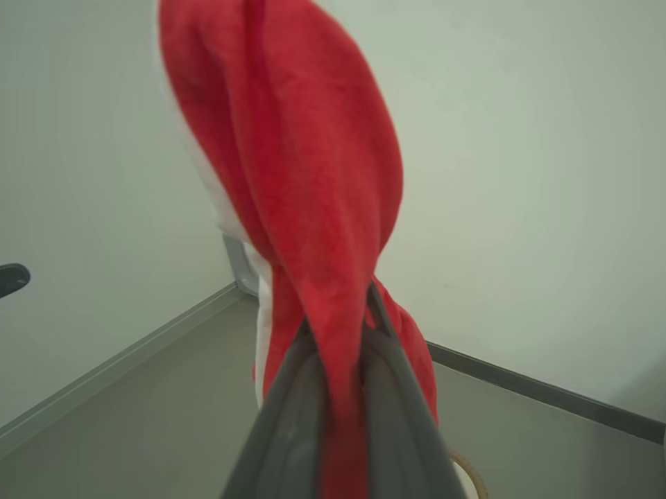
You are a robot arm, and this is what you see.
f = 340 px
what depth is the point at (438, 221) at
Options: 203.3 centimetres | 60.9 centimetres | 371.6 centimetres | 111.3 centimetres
60.9 centimetres
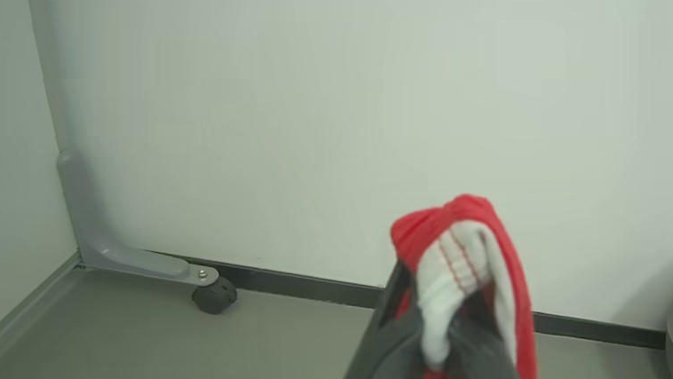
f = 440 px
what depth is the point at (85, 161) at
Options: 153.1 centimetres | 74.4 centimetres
74.4 centimetres
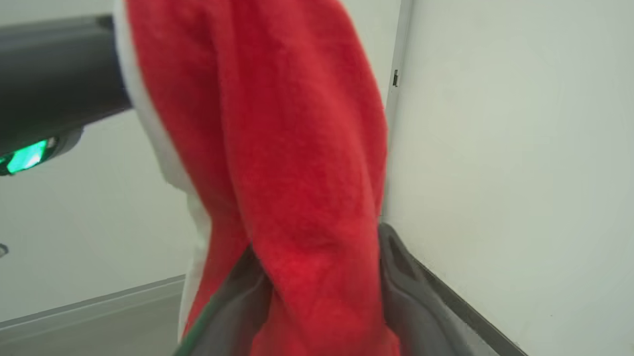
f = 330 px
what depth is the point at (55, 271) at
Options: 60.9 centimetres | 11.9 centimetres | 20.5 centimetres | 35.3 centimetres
60.9 centimetres
